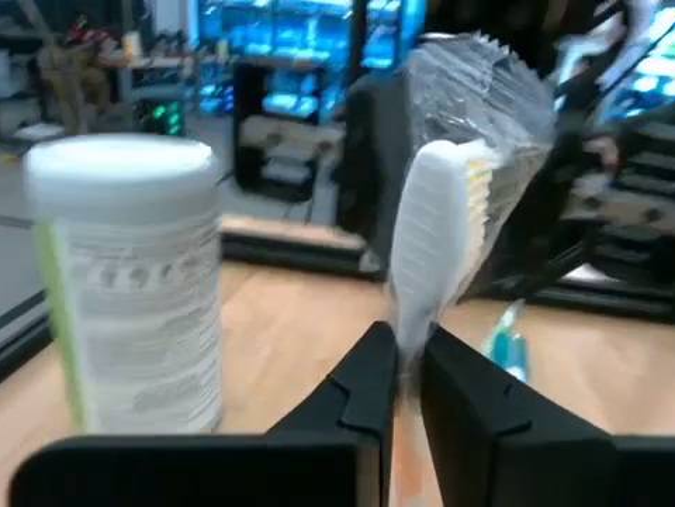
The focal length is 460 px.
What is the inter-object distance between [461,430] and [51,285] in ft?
0.925

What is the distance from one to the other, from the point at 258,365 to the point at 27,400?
187 mm

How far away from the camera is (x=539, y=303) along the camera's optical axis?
23.74 inches

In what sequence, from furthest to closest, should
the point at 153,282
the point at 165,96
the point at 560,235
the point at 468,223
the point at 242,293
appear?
1. the point at 165,96
2. the point at 242,293
3. the point at 153,282
4. the point at 560,235
5. the point at 468,223

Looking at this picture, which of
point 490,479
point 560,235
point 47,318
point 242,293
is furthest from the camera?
point 242,293

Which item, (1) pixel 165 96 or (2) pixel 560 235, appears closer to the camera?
(2) pixel 560 235

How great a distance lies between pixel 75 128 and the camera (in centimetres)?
414.1

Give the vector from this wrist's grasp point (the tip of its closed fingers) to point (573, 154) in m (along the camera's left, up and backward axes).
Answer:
(-0.061, 0.052, -0.035)

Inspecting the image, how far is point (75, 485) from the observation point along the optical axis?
3.8cm

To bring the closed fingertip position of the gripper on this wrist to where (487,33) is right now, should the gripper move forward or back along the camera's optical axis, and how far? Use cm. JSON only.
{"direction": "forward", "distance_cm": 5.7}

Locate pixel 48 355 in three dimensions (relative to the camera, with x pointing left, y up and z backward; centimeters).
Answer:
(26.5, -9.4, -42.9)

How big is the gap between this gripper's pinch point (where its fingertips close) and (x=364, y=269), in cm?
51.2

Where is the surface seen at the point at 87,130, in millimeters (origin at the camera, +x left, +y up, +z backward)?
(2244, 1110, -4211)

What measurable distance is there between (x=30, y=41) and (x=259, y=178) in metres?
4.697

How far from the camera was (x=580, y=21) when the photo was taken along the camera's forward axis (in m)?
0.164

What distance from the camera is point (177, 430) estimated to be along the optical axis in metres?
0.327

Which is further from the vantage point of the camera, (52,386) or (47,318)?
(47,318)

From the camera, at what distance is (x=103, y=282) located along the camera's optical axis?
0.876 ft

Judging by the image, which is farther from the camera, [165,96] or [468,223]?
[165,96]

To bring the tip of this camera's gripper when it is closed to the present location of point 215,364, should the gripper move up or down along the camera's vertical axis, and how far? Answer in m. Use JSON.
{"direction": "down", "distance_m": 0.062}

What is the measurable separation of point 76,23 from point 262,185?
4.914 m

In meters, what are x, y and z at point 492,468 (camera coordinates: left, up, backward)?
(-0.021, -0.029, -0.059)

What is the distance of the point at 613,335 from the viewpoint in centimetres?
54.8

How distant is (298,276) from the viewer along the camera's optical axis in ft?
2.038

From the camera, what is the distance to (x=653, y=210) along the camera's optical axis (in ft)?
0.516

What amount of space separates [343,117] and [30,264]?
2601mm

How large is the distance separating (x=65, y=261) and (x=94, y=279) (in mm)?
19
